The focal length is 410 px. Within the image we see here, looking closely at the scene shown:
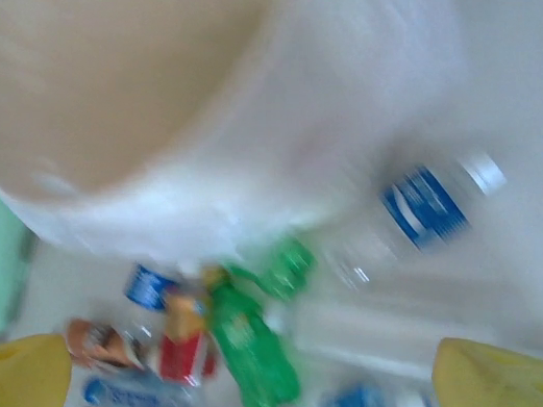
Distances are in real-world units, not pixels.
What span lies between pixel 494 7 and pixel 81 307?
624 mm

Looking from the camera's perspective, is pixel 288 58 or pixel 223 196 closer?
pixel 288 58

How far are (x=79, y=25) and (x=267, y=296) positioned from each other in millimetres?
298

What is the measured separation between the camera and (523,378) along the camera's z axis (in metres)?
0.074

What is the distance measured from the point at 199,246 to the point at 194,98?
21.0cm

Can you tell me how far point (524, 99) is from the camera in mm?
377

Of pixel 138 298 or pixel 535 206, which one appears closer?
pixel 535 206

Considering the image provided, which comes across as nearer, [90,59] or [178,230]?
[178,230]

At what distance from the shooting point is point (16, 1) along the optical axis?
28.2 cm

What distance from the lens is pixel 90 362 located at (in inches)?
19.38

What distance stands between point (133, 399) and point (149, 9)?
405 millimetres

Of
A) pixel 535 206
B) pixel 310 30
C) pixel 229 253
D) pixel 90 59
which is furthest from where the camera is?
pixel 535 206

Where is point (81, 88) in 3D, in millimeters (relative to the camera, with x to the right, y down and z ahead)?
(-145, -88, 305)

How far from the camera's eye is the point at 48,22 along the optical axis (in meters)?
0.299

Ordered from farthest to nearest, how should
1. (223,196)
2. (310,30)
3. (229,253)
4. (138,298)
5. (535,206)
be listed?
(138,298) → (535,206) → (229,253) → (223,196) → (310,30)

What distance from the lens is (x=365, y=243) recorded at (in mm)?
419

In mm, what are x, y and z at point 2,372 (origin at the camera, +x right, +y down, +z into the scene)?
(-48, 30, 69)

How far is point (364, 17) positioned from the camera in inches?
6.25

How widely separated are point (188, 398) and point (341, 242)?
0.796ft

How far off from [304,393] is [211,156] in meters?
0.342

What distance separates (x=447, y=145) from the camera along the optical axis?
15.72 inches

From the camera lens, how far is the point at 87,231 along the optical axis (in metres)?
0.193

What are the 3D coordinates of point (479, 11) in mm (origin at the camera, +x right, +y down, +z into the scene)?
(199, -184, 405)
